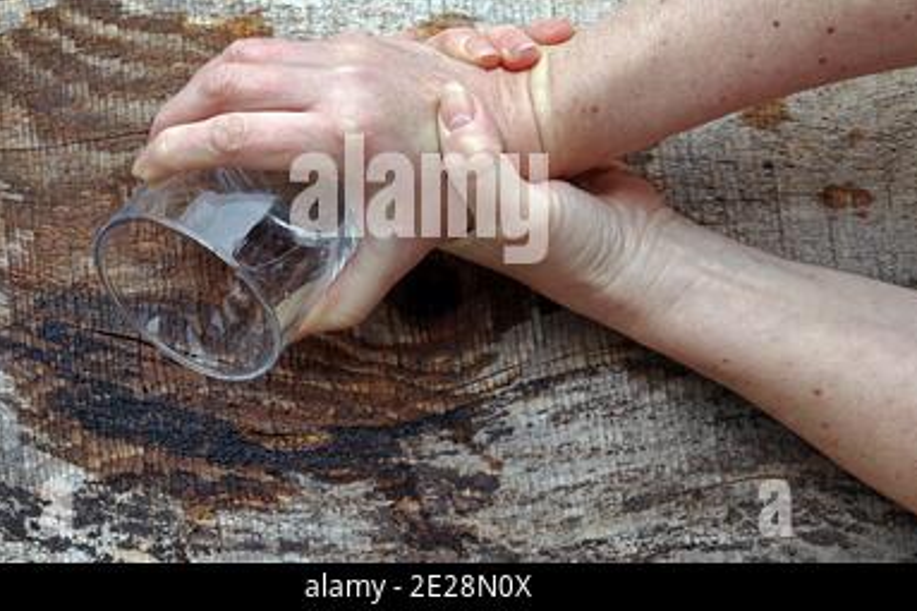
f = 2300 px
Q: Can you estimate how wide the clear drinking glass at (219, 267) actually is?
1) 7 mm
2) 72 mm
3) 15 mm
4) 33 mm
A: 2) 72 mm
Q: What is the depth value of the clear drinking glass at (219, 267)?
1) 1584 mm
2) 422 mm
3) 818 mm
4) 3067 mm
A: 3) 818 mm
